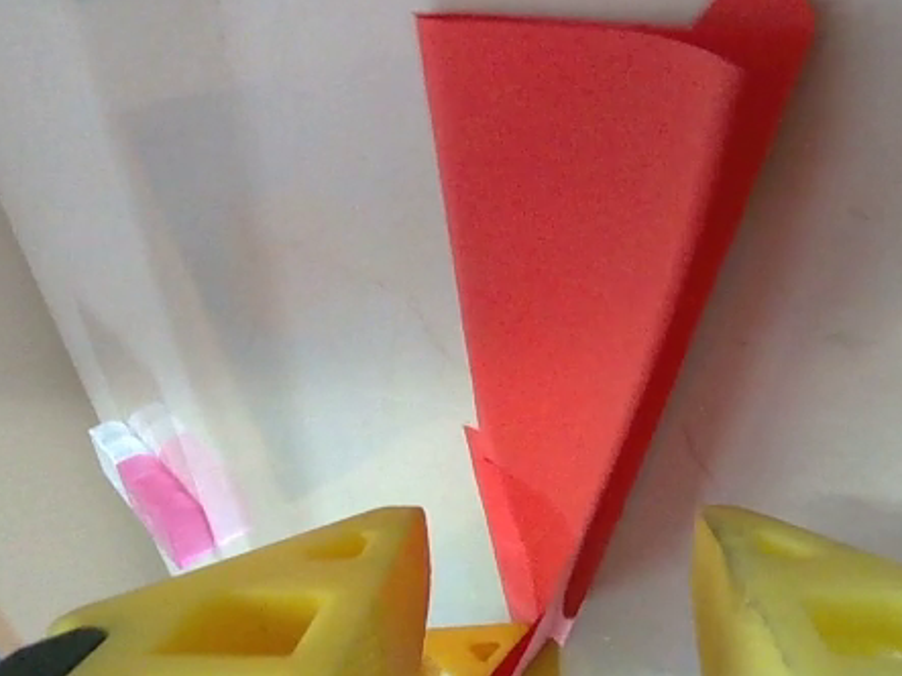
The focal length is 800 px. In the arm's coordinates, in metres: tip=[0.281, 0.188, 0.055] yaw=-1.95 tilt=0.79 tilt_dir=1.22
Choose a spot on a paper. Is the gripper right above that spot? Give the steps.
Paper: pixel (601, 147)
Spot straight below the gripper: (774, 384)
Error right in the picture ≈ -0.034 m
Error up in the picture ≈ 0.029 m
Picture right, in the arm's axes = (cos(yaw), sin(yaw)) = (cos(-1.95), sin(-1.95)) = (-0.370, -0.929)
Picture up, in the arm's axes = (-sin(yaw), cos(yaw)) = (0.929, -0.370)
Move = error right × picture right + error up × picture up = -0.034 × (-0.370, -0.929) + 0.029 × (0.929, -0.370) = (0.040, 0.021) m
Target = tip + move = (0.281, 0.188) + (0.040, 0.021) = (0.321, 0.209) m
Length of the move = √(0.040² + 0.021²) = 0.045 m
Lined up (within 0.02 m)? 0.045 ≥ 0.02, so no
